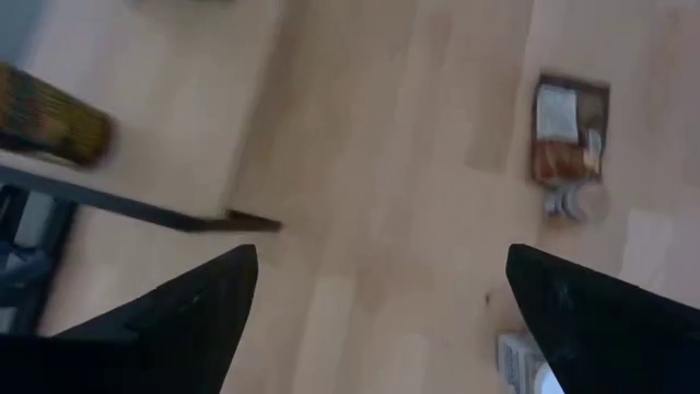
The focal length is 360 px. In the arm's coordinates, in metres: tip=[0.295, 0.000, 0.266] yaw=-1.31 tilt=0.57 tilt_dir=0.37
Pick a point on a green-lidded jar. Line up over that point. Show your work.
Green-lidded jar: at (55, 129)
Where the gripper would land: (382, 273)
Offset right in the image ≈ -0.207 m
Offset up in the image ≈ 0.088 m
Image right, in the arm's axes = (cos(yaw), sin(yaw)) = (cos(-1.31), sin(-1.31)) = (0.258, -0.966)
Image up, in the arm's axes = (-sin(yaw), cos(yaw)) = (0.966, 0.258)
Move = offset right × image right + offset up × image up = -0.207 × (0.258, -0.966) + 0.088 × (0.966, 0.258) = (0.032, 0.223) m
Target = tip + move = (0.295, 0.000) + (0.032, 0.223) = (0.327, 0.223) m
Distance to move = √(0.032² + 0.223²) = 0.225 m
Lined up before moving (within 0.02 m)? 0.225 ≥ 0.02, so no
